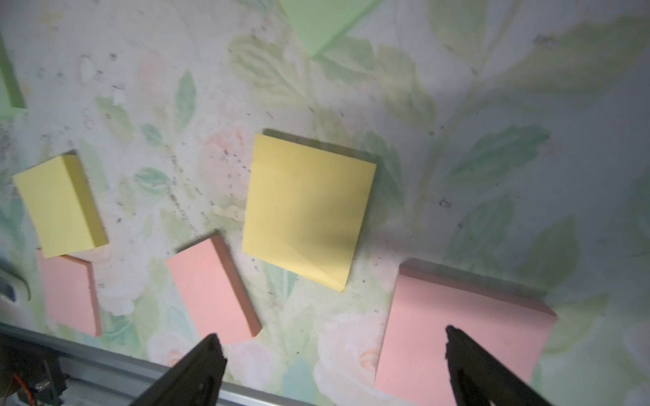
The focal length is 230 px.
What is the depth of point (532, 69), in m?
0.11
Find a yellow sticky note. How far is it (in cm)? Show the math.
Pixel: (310, 185)
Edges: (286, 269), (317, 149)
Span in pixels = sqrt((317 - 286)^2 + (269 - 149)^2) = 124 px
Physical span ≈ 7.7 cm
Depth = focal length * physical span / span in pixels = 230 * 7.7 / 124 = 14.3 cm
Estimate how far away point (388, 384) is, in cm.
14.7
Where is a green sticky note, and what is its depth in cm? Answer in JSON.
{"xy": [319, 19], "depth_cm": 12.8}
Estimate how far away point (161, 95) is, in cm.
16.7
